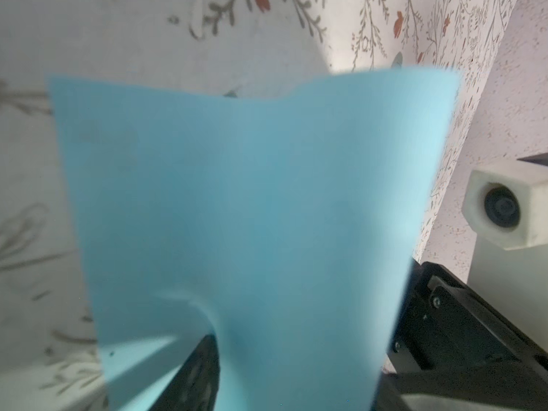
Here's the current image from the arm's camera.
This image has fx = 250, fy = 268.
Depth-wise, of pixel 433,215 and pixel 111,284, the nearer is pixel 111,284.
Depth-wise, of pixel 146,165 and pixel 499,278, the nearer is pixel 146,165.
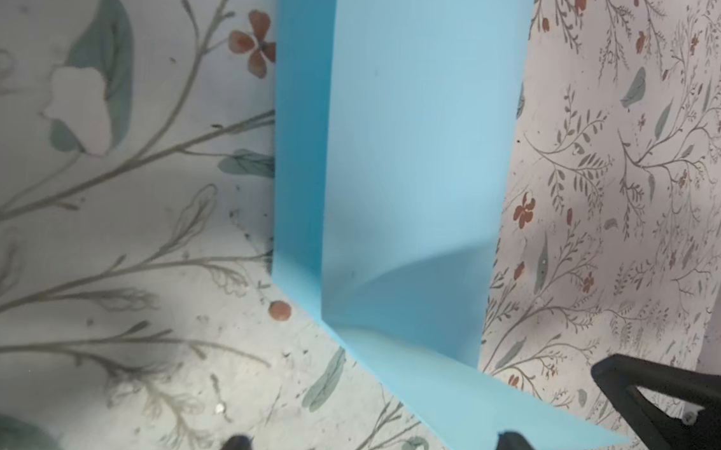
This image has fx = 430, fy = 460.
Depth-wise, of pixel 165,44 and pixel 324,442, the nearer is pixel 165,44.
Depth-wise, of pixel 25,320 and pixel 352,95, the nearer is pixel 25,320.
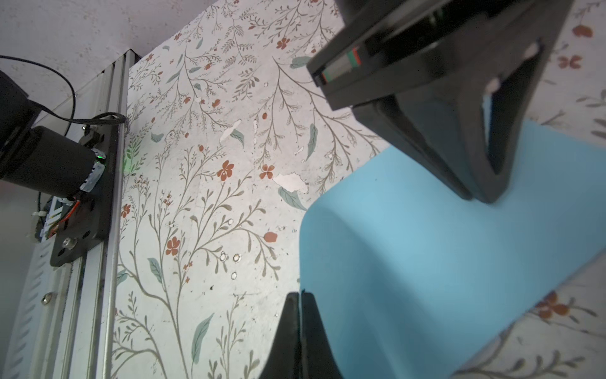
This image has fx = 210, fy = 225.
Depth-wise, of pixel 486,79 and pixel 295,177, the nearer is pixel 486,79.
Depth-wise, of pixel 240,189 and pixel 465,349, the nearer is pixel 465,349.
